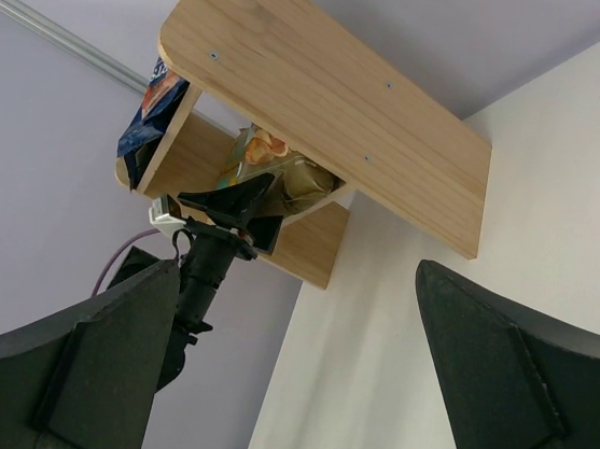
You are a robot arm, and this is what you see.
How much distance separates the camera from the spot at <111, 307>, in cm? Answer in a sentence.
In camera coordinates, the spot at <111, 307> has a depth of 10.0 centimetres.

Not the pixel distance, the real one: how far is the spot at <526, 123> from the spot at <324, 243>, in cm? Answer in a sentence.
Taking depth into account, the spot at <526, 123> and the spot at <324, 243> are 45.8 centimetres apart.

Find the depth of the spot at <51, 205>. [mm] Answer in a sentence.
The camera is separated from the spot at <51, 205> by 828 millimetres.

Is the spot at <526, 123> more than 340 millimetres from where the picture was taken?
yep

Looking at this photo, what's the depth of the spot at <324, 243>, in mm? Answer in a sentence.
The distance from the camera to the spot at <324, 243> is 922 millimetres.

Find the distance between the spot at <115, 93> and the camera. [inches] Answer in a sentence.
The z-distance from the camera to the spot at <115, 93> is 37.2 inches.

